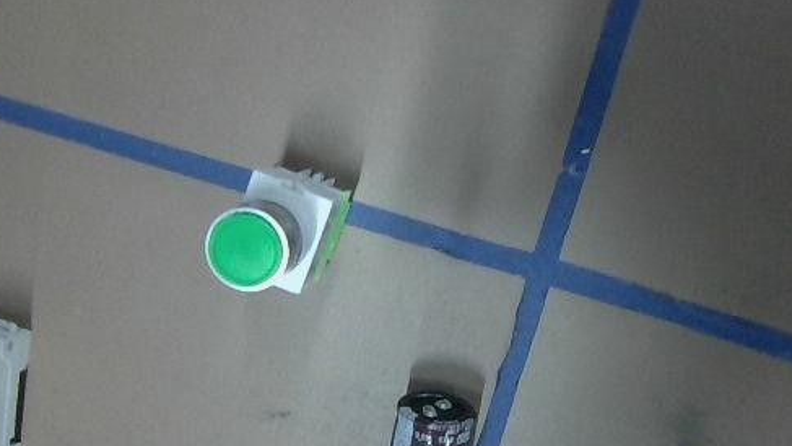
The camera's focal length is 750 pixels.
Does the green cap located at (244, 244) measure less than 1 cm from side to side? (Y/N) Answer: N
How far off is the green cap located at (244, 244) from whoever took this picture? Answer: 23.8 cm
